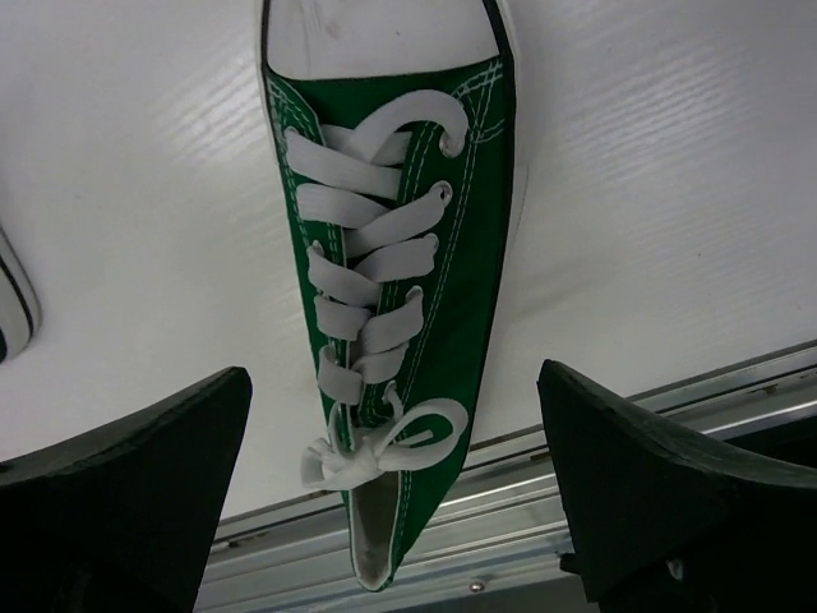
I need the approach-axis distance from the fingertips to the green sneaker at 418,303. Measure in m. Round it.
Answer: 0.03 meters along the approach axis.
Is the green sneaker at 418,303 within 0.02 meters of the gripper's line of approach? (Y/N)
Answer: Y.
